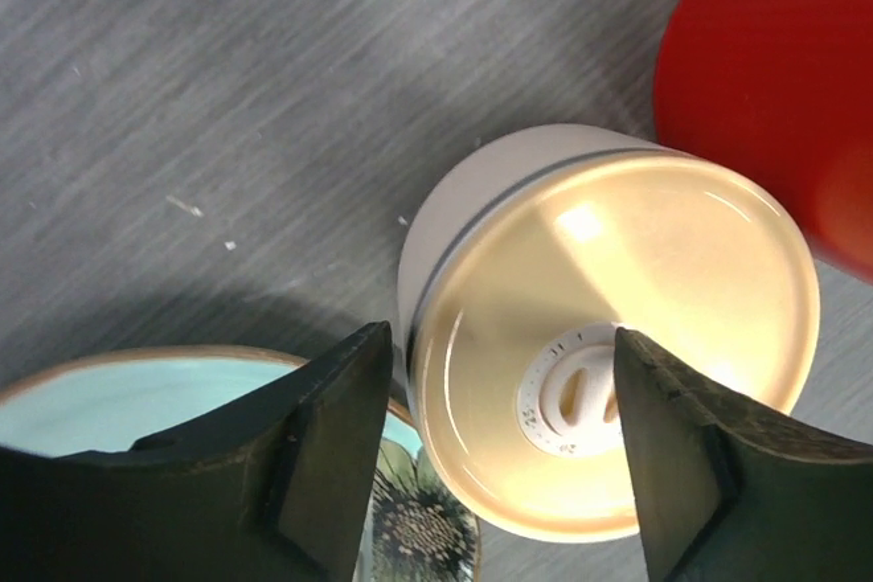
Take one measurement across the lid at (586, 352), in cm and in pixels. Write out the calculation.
Real span ~ 11.0 cm
Opposite edges: (438, 471), (775, 202)
Apparent span = sqrt((775 - 438)**2 + (471 - 202)**2) = 431 px
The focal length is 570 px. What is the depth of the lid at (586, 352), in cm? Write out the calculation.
Distance = focal length * real span / apparent span = 570 * 11.0 / 431 = 14.5 cm
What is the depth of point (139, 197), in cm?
17.3
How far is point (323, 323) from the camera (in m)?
0.20
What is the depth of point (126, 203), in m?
0.17
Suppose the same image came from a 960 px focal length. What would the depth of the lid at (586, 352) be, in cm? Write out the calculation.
Distance = focal length * real span / apparent span = 960 * 11.0 / 431 = 24.5 cm
